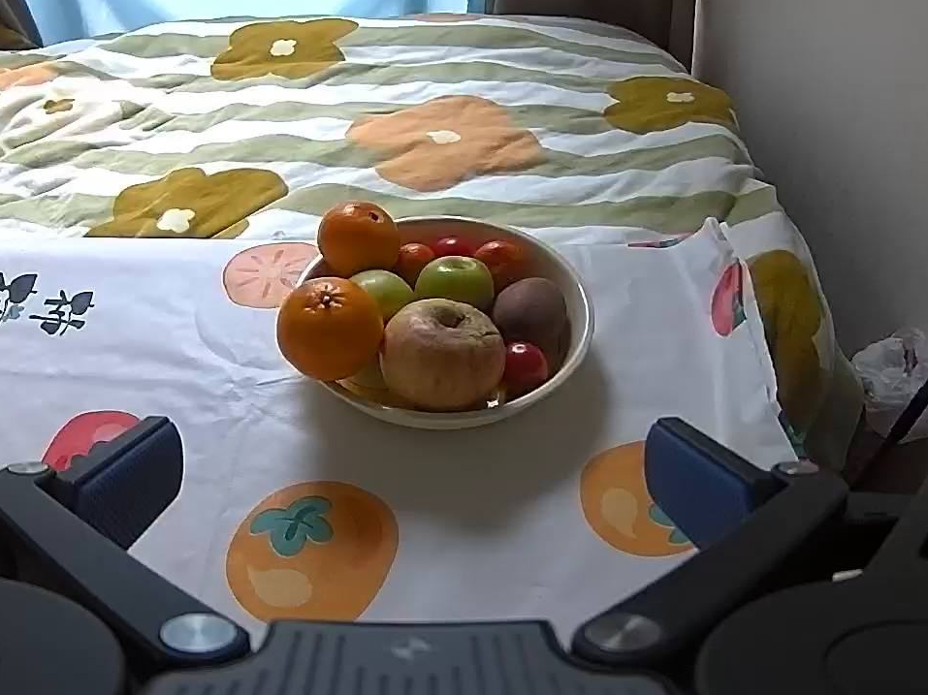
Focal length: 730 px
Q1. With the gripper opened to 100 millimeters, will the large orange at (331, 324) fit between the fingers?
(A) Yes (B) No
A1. A

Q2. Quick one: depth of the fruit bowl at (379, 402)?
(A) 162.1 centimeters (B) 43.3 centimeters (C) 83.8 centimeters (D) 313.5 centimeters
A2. B

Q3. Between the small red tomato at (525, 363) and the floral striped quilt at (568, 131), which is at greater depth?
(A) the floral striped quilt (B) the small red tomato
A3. A

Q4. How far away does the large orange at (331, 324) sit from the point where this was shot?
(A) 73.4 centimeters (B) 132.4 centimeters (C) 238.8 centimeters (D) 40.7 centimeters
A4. D

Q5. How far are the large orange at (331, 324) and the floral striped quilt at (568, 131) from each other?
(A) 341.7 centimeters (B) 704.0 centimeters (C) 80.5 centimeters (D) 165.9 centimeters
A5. C

